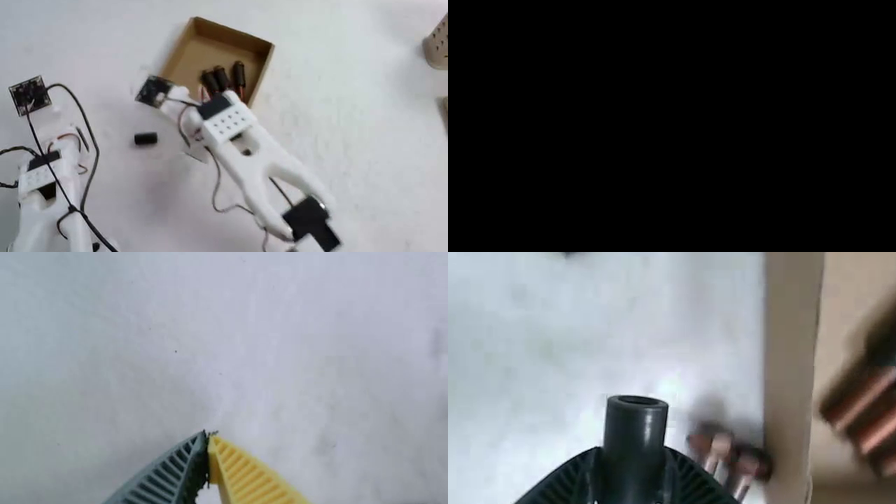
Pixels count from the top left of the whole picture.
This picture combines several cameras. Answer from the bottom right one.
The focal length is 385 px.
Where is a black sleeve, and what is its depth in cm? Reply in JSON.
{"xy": [635, 426], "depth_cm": 11.3}
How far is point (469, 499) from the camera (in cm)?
15.9
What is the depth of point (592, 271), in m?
0.139
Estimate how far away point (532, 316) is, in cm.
14.1
